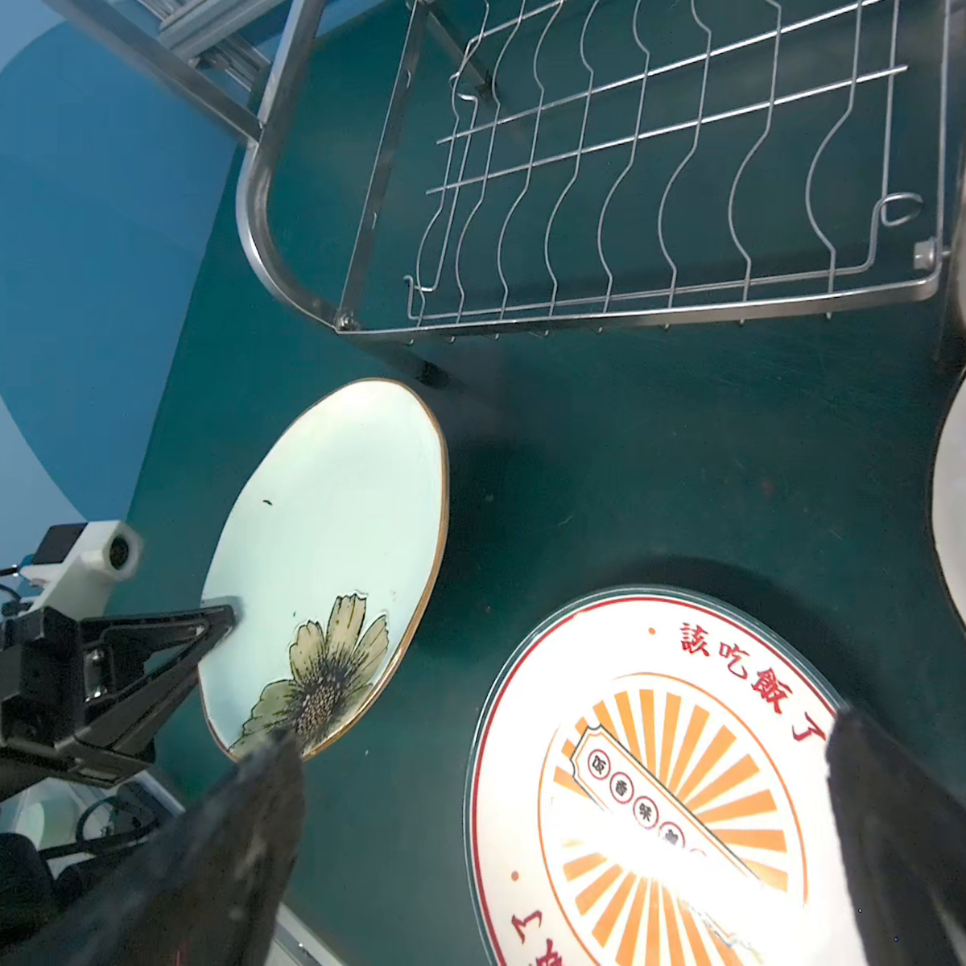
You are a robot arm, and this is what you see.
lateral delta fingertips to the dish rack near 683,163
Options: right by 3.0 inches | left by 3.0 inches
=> right by 3.0 inches
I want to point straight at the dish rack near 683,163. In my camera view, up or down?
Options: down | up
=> up
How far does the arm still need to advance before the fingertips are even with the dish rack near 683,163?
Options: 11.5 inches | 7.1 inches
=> 11.5 inches
